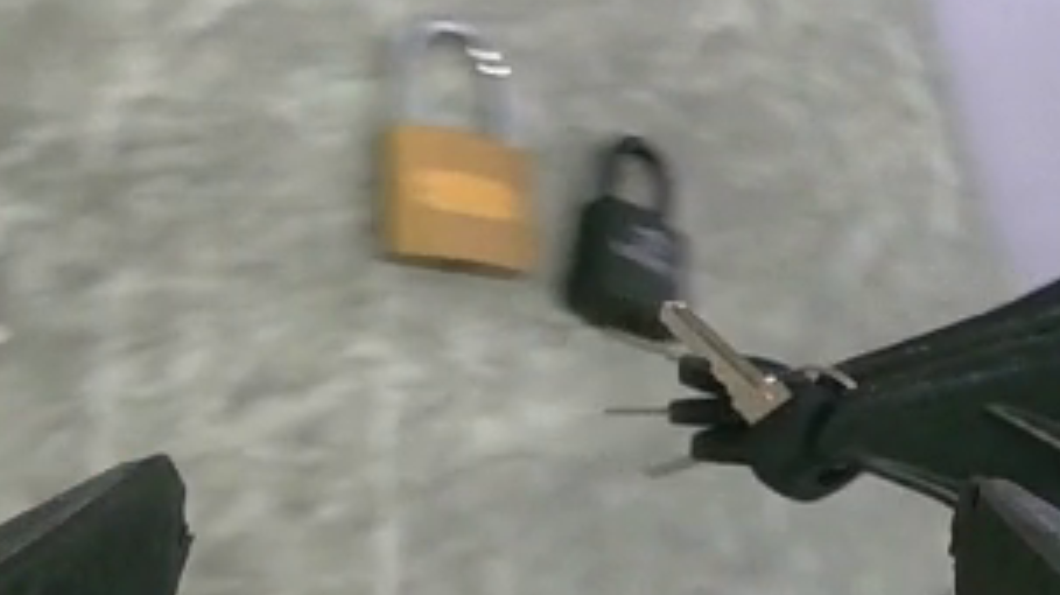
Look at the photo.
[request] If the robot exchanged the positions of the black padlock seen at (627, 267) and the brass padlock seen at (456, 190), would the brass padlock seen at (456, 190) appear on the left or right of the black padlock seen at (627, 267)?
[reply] Right.
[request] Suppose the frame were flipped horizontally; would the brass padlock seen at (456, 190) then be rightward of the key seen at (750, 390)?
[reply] Yes.
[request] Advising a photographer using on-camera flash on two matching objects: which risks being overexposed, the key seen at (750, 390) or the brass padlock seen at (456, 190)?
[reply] The key.
